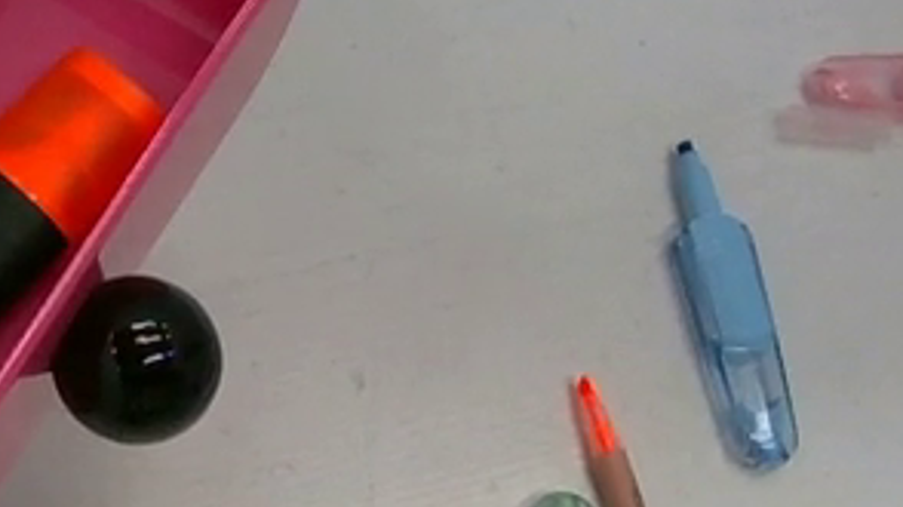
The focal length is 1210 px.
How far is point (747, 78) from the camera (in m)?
0.438
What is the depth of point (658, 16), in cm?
43.8
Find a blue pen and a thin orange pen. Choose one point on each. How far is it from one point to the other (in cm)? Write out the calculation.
Blue pen: at (720, 268), depth ≈ 40.1 cm
Thin orange pen: at (618, 490), depth ≈ 37.9 cm
Gap across the image ≈ 8.2 cm
Depth gap = 40.1 − 37.9 = 2.2 cm
Straight-line distance = √(gap across the image² + depth gap²) = √(8.2² + 2.2²) = 8.5 cm
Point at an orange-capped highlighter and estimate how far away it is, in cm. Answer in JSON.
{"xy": [32, 188], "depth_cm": 22.5}
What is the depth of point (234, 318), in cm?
38.0
